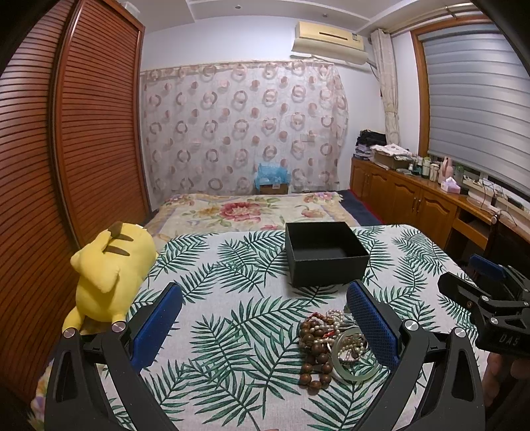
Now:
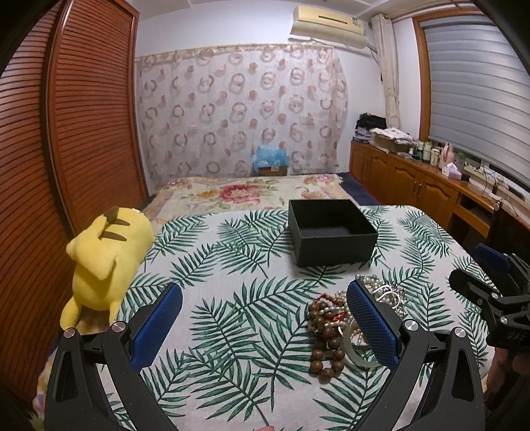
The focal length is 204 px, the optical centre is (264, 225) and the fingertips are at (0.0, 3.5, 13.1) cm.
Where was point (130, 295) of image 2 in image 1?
[134, 309]
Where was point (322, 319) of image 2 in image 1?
[312, 336]
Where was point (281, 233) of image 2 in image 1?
[277, 254]
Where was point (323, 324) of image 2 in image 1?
[312, 341]
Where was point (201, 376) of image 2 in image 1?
[200, 385]
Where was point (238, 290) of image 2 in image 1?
[236, 308]
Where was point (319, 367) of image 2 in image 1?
[308, 380]
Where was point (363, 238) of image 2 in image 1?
[355, 259]
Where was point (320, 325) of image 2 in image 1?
[309, 341]
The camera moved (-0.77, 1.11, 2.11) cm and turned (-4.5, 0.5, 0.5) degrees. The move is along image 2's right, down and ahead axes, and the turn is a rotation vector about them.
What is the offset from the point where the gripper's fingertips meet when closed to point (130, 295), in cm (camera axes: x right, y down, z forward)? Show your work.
In image 1: (134, 309)
Lens distortion: too large to triangulate
Estimated depth: about 25.0 cm
Right of the camera: about -20.5 cm
Down from the camera: about 10.7 cm
Offset = (right, down, depth) - fingertips = (-20.5, 10.7, 25.0) - (0.0, 3.5, 13.1) = (-20.5, 7.2, 11.9) cm
Between the fingers? no
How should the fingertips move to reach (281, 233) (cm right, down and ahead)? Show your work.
In image 1: (277, 254)
Lens distortion: small
With the camera's turn undone = (277, 254) rotated by (4.5, -0.5, -0.5) degrees = (275, 238)
Disparity in x = 275 - 281 = -6 px, too small to triangulate
Estimated depth: about 39.1 cm
Right of the camera = (x - centre x) * depth / focal length = (281 - 264) * 39.1 / 204 = 3.3 cm
Down from the camera = (y - centre y) * depth / focal length = (233 - 225) * 39.1 / 204 = 1.5 cm
Offset = (right, down, depth) - fingertips = (3.3, 1.5, 39.1) - (0.0, 3.5, 13.1) = (3.3, -2.0, 26.0) cm
Between the fingers? no
